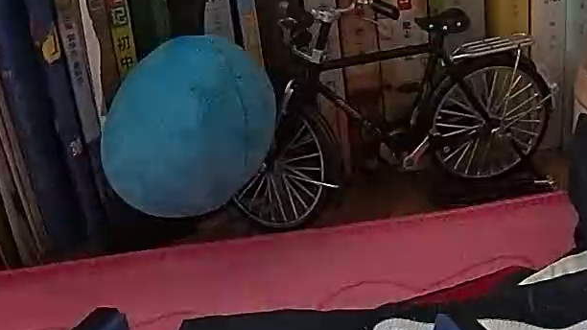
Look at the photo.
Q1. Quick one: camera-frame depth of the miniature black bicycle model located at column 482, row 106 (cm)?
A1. 33.1 cm.

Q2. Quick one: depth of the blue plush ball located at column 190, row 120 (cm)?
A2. 27.1 cm.

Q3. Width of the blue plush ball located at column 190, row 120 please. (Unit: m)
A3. 0.076 m.

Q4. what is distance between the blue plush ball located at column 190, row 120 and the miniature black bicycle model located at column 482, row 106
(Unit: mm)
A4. 143 mm.

